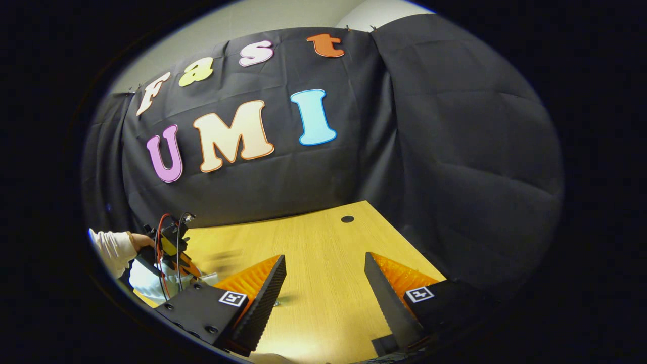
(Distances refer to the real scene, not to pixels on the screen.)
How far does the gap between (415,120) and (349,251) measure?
0.788 metres

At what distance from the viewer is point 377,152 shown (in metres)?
0.839

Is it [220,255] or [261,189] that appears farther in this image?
[261,189]

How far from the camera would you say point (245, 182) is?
0.687m

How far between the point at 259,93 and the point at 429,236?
1.268m

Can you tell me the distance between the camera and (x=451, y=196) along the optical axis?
23.66 inches

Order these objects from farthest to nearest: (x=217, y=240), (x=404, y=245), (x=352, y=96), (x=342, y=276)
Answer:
(x=352, y=96) → (x=217, y=240) → (x=404, y=245) → (x=342, y=276)

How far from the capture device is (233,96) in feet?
1.951

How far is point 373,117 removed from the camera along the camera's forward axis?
794 mm

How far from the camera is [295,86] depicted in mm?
660

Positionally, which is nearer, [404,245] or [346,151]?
[404,245]

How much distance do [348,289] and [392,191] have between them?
0.732 m

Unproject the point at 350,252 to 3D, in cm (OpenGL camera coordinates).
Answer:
(8.7, -23.2, -48.3)

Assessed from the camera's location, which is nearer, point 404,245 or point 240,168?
point 404,245

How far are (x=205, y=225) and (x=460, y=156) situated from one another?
4.386 feet

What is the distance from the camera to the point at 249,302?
6.5 centimetres

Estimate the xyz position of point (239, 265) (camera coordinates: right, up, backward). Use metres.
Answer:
(-0.289, -0.302, -0.453)

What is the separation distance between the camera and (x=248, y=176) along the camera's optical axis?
68.3 cm

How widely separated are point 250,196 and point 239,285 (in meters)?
0.689

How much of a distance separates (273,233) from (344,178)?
0.443 metres

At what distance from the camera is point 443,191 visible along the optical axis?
649mm

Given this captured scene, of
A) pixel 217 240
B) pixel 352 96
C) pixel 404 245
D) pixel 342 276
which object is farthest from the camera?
pixel 352 96

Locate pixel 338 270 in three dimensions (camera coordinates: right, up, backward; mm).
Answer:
(44, -265, -408)
